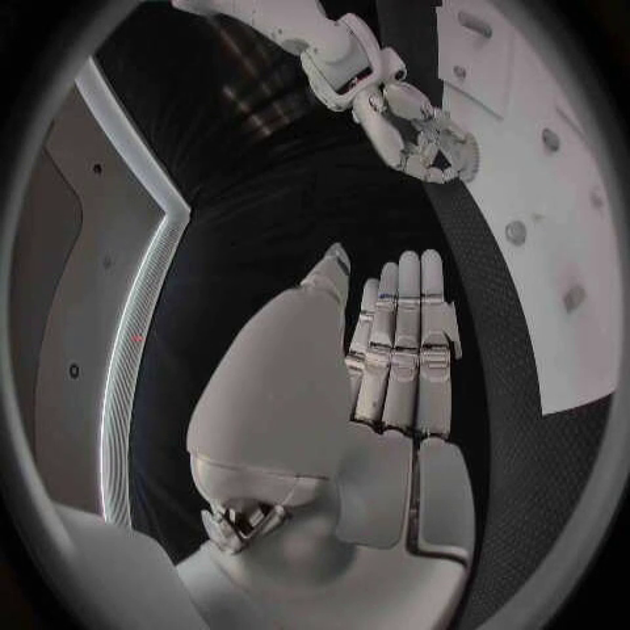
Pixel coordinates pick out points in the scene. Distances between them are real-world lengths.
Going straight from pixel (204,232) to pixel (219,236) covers 0.270 metres.
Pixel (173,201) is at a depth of 1.183 metres.
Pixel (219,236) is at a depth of 1.167 metres.
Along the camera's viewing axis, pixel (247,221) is 1.116 metres out.
